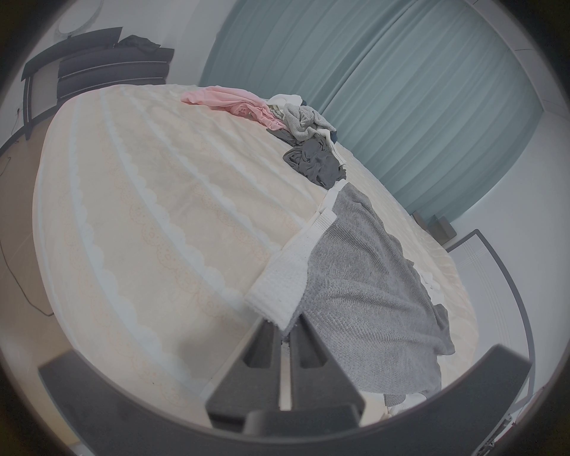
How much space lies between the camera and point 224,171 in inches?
8.83

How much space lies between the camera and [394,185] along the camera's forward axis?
4.135 ft

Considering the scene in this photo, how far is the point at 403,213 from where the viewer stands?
0.866m

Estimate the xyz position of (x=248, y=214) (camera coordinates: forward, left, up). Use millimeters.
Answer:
(199, 47, 18)

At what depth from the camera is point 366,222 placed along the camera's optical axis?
1.024 ft

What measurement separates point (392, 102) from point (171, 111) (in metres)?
1.522

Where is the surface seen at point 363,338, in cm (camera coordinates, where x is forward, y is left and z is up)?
(14.3, -9.2, -12.9)

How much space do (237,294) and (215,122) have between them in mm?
383

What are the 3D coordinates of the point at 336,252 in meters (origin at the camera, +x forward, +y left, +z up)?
(0.210, -0.074, -0.034)

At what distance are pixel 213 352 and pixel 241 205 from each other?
0.553ft

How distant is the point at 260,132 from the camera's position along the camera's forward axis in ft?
1.331

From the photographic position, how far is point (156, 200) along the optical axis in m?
0.141

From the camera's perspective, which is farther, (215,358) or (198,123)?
(198,123)

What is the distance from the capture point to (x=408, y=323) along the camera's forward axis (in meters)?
0.196

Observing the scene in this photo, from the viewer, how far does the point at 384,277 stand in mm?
232

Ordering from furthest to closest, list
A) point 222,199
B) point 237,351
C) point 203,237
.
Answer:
point 222,199 → point 203,237 → point 237,351

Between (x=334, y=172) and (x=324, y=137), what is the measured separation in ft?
0.381

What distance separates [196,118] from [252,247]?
342 mm

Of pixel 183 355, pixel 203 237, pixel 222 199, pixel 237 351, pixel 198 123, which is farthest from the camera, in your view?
pixel 198 123

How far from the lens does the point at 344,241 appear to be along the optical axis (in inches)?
9.05

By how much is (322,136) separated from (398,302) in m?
0.448

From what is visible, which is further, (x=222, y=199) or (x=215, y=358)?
(x=222, y=199)

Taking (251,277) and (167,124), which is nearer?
(251,277)
